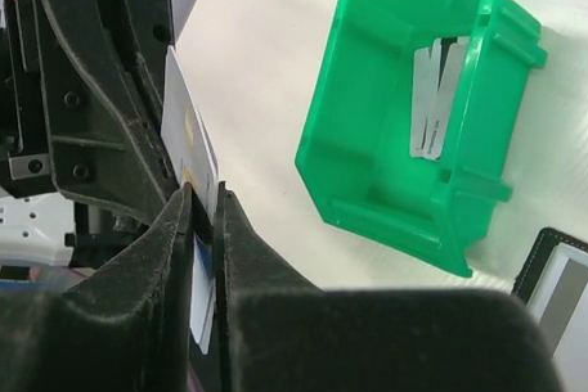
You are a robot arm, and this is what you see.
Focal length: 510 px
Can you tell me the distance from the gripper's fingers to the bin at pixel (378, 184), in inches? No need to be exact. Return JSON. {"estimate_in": 11}
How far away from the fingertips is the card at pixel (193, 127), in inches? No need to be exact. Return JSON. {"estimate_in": 1}
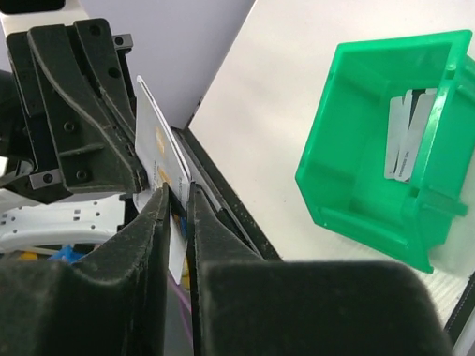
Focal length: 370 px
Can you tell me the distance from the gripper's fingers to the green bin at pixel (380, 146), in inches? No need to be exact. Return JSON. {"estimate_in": 12}
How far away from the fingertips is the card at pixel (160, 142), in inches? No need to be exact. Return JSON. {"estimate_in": 1}
